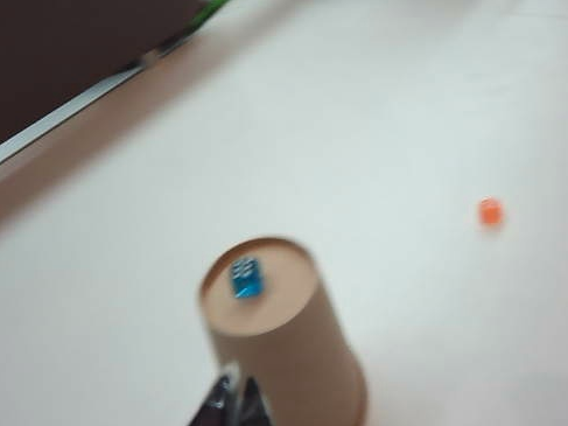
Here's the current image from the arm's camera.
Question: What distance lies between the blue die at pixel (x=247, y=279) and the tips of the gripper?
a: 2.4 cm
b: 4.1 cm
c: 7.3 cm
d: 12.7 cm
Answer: d

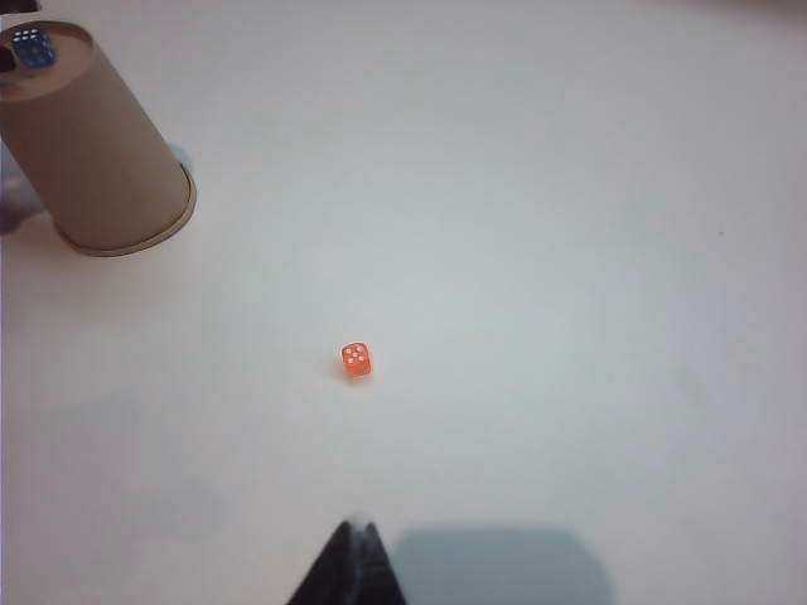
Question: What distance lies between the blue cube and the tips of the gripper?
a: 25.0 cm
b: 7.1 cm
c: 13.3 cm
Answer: a

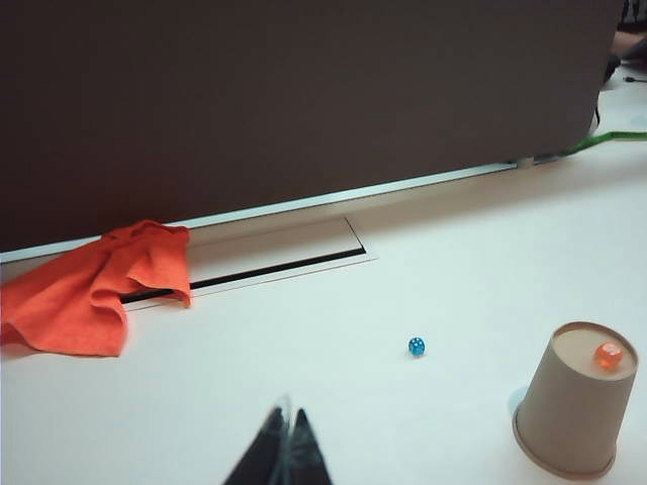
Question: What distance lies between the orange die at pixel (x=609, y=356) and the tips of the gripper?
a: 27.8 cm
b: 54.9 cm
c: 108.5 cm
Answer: a

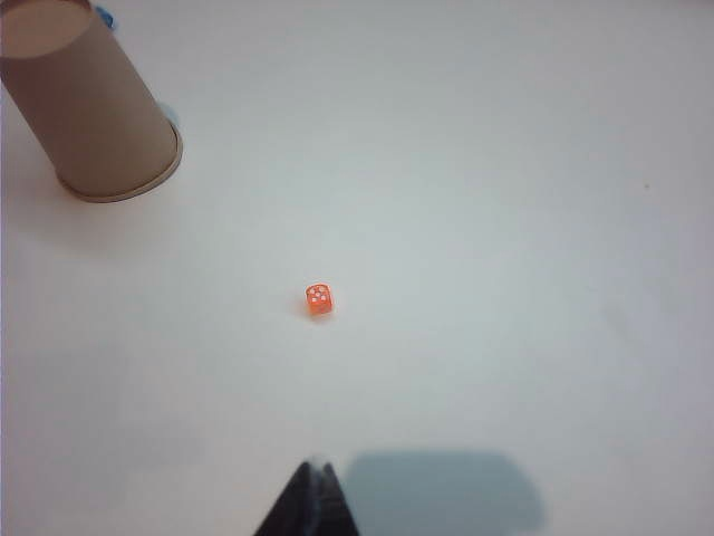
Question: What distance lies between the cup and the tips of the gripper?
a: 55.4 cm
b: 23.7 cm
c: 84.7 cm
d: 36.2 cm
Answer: b

